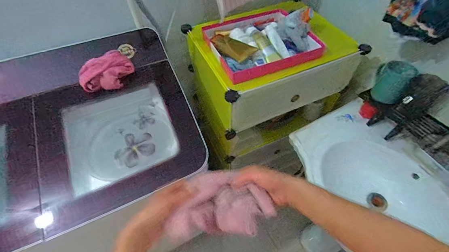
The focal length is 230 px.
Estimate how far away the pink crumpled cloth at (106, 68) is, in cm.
64.5
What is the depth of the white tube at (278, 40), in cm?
71.4
